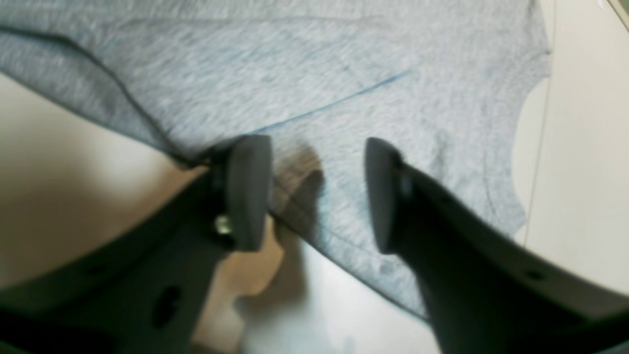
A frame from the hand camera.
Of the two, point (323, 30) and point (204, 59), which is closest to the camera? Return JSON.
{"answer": "point (204, 59)"}
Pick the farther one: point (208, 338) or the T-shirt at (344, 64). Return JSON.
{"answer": "T-shirt at (344, 64)"}
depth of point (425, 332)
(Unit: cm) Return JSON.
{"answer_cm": 16.8}
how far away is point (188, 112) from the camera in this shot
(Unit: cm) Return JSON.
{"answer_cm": 13.9}
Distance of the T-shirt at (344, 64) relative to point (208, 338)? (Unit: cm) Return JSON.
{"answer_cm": 17.5}
